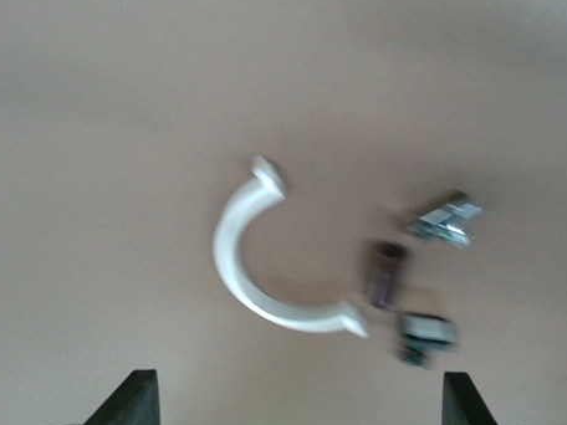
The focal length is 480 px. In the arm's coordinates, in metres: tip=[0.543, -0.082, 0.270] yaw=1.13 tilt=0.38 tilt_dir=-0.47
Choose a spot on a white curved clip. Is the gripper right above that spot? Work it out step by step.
White curved clip: at (265, 191)
Going straight down, the gripper lands at: (320, 141)
Offset right in the picture ≈ -0.049 m
Offset up in the picture ≈ -0.040 m
Picture right, in the arm's axes = (cos(yaw), sin(yaw)) = (cos(1.13), sin(1.13)) = (0.427, 0.904)
Picture up, in the arm's axes = (-sin(yaw), cos(yaw)) = (-0.904, 0.427)
Move = offset right × picture right + offset up × picture up = -0.049 × (0.427, 0.904) + (-0.040) × (-0.904, 0.427) = (0.015, -0.061) m
Target = tip + move = (0.543, -0.082) + (0.015, -0.061) = (0.558, -0.143) m
Distance to move = √(0.015² + (-0.061)²) = 0.063 m
Lined up (within 0.02 m)? 0.063 ≥ 0.02, so no
